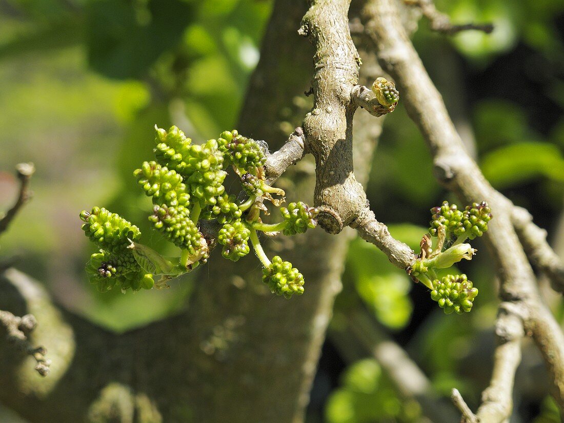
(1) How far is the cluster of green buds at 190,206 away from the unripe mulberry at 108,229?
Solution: 2.0 centimeters.
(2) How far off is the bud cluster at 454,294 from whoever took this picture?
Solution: 19.5 centimeters.
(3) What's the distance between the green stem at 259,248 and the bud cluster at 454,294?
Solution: 4.6 centimeters.
